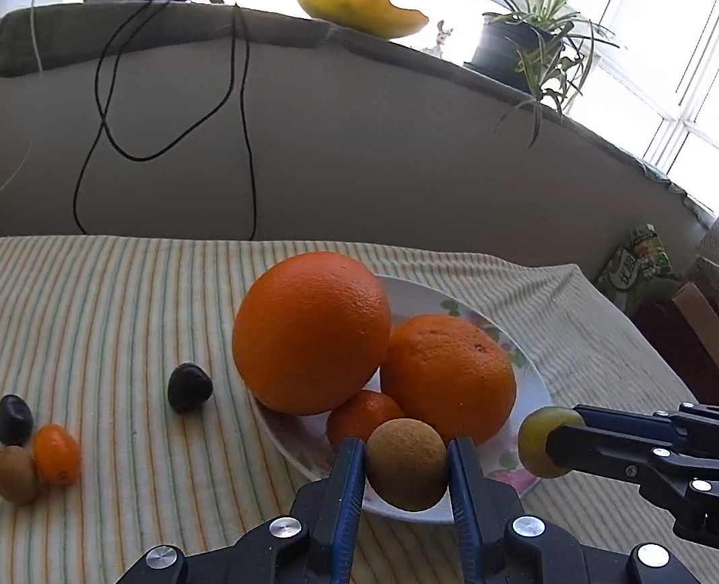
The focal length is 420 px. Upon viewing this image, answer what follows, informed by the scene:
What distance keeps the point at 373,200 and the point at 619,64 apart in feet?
5.02

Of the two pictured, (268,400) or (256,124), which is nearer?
(268,400)

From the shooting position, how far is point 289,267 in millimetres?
169

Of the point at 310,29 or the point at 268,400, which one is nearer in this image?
the point at 268,400

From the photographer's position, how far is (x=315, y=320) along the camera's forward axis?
154mm

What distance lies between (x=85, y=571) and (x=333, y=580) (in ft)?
0.43

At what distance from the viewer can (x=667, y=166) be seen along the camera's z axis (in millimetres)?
1637

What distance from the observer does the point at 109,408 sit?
0.18 m

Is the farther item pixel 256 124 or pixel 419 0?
pixel 419 0

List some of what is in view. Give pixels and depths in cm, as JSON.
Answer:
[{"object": "brown round fruit", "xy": [406, 464], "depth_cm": 10.2}, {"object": "small orange", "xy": [363, 417], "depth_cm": 17.2}]

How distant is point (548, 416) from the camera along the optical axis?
0.16 m

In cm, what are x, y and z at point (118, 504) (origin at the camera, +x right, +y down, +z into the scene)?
(-11.0, 8.8, 14.3)

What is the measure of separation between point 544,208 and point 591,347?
0.39 metres

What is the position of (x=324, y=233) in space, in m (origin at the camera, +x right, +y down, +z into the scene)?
(-0.050, -0.084, 0.589)

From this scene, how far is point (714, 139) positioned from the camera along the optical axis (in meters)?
1.37

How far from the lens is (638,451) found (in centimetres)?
11.9

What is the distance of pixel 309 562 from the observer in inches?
2.64

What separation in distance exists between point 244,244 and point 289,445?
210 mm
